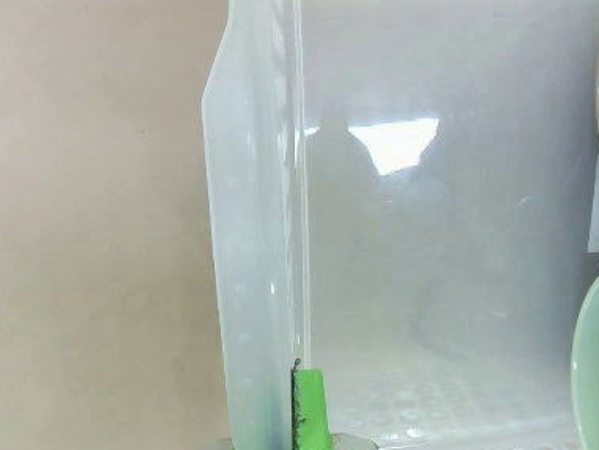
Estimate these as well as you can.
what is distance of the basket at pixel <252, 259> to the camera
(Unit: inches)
4.2 in.

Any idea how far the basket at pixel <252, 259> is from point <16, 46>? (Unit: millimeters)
163 mm.

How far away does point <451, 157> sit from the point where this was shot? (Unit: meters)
0.207 m.

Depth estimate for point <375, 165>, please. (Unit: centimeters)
20.8 cm.

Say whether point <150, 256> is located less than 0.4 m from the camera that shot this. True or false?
True.

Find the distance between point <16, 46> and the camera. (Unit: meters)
0.203 m.

